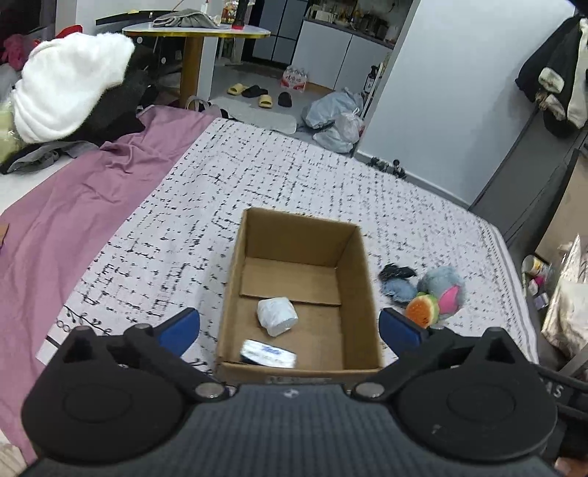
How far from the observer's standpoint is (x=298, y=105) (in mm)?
2052

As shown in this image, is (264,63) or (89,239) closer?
(89,239)

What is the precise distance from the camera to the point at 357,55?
2.076 meters

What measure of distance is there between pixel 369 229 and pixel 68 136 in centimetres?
71.6

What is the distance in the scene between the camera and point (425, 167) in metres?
1.546

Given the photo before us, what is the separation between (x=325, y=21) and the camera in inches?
76.15

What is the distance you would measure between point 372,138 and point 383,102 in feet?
0.823

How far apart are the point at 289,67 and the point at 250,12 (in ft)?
3.573

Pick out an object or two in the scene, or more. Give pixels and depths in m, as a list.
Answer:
- bed (279, 176): 0.575 m
- open cardboard box (300, 290): 0.382 m
- small blue-grey cloth (399, 290): 0.415 m
- blue-and-white tissue pack (268, 353): 0.243 m

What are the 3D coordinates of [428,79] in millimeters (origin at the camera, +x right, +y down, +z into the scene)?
(760, -913, 1161)

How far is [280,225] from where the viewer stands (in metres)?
0.359

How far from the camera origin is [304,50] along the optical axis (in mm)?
2164

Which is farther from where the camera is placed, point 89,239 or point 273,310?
point 89,239

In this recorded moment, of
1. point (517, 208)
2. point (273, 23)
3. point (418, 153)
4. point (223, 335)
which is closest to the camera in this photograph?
point (223, 335)

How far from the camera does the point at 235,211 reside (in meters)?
0.467

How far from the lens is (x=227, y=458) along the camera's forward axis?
0.126 feet

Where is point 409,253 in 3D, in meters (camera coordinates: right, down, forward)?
(0.240, 0.017, 0.513)

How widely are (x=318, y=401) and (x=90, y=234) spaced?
0.459 metres
